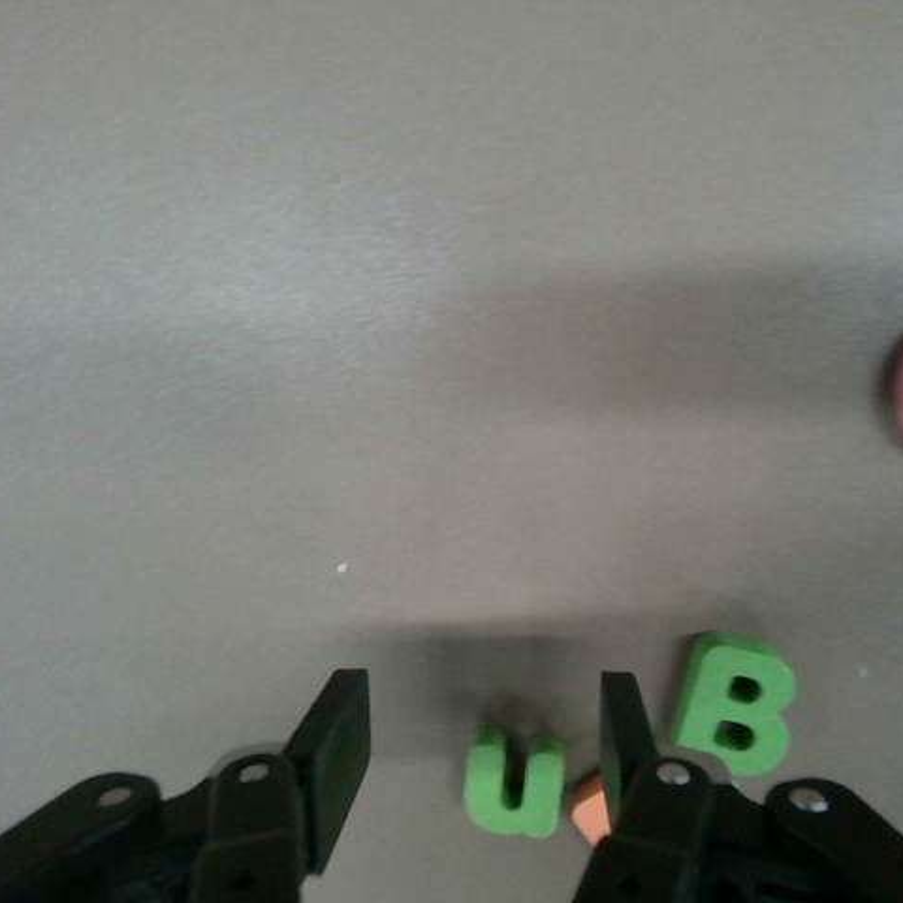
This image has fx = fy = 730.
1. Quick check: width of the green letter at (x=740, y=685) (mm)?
About 23 mm.
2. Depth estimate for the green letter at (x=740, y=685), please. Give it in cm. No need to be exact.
About 17 cm.
